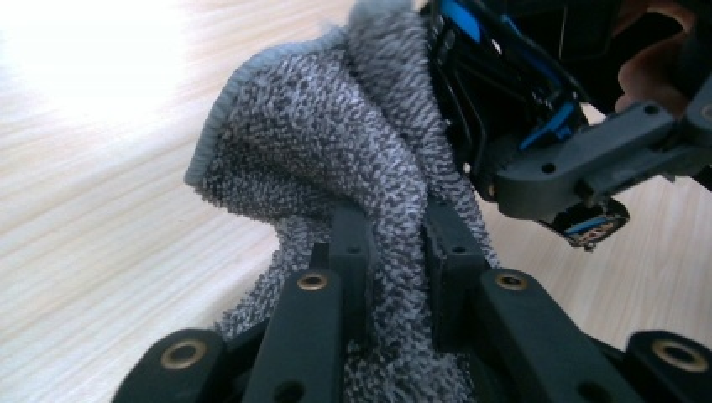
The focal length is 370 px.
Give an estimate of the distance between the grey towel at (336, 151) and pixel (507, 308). 2.0 inches
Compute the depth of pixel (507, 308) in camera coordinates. 2.4 inches
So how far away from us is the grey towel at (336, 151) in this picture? 3.4 inches
